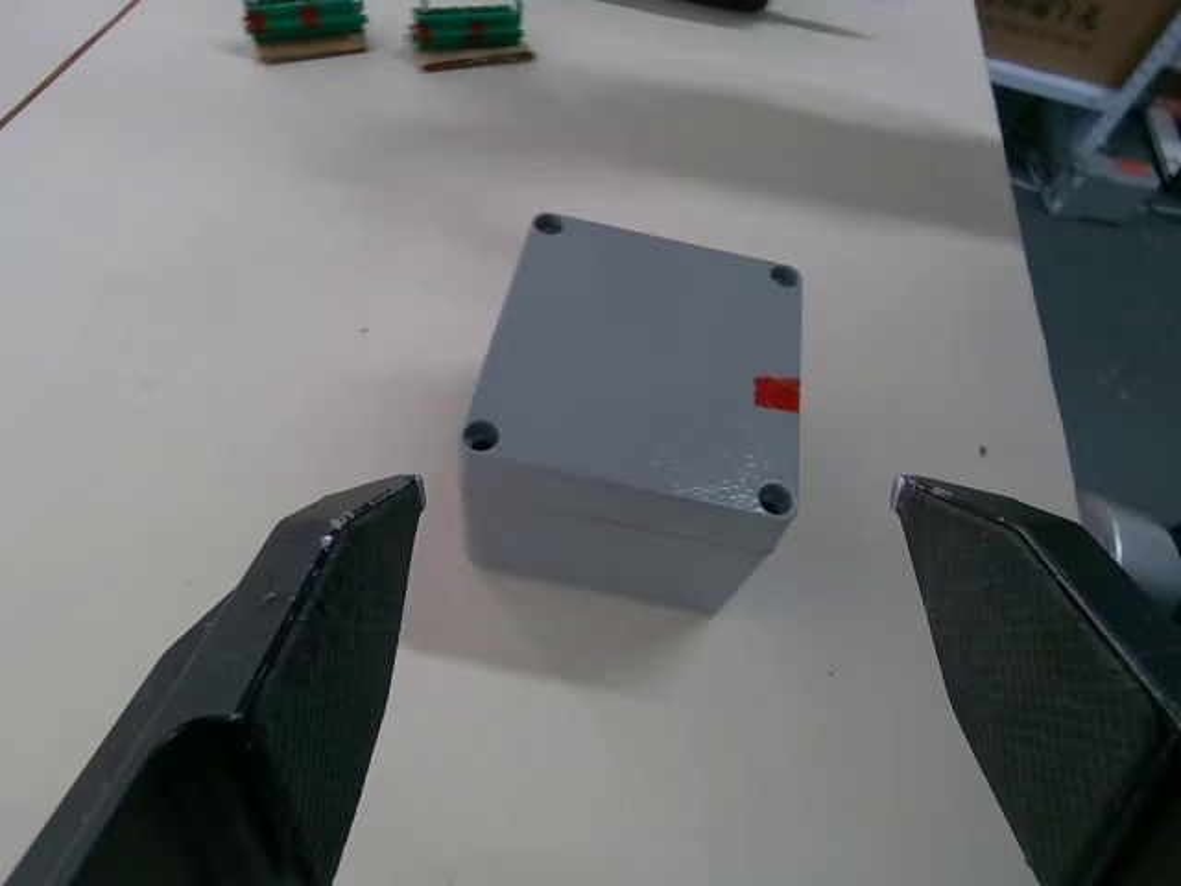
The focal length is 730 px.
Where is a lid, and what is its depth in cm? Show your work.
Pixel: (637, 362)
Opposite edges: (489, 347), (797, 415)
Apparent span = √((797 − 489)² + (415 − 347)²) = 315 px
Real span ≈ 7.0 cm
Depth = focal length × real span ÷ apparent span = 730 × 7.0 ÷ 315 = 16.2 cm
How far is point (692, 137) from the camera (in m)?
0.300
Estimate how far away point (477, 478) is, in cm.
15.3
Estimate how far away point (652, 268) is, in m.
0.182
